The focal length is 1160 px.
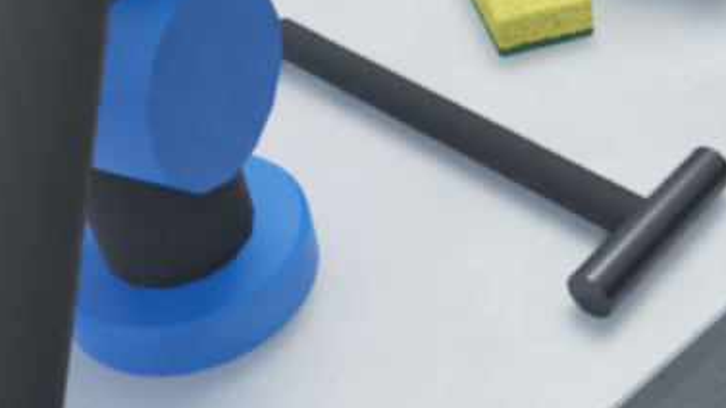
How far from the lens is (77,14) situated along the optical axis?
0.328m

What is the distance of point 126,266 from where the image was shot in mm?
563

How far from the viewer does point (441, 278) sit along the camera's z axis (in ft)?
1.943

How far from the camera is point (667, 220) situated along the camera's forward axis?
56.2cm

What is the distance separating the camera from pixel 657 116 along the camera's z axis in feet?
2.135

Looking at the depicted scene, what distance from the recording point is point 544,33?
70.2 centimetres

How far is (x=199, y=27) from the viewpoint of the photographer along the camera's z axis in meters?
0.476

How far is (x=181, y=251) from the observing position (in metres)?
0.554
